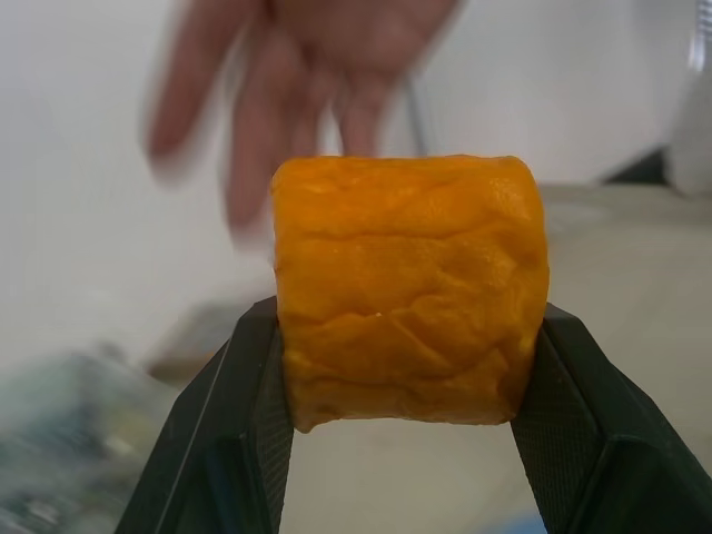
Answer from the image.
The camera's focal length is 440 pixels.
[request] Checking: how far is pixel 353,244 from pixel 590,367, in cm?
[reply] 4.2 cm
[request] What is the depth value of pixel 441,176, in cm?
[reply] 7.9 cm
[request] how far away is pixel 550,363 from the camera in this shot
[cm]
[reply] 7.0 cm
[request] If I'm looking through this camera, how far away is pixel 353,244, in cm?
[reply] 7.5 cm
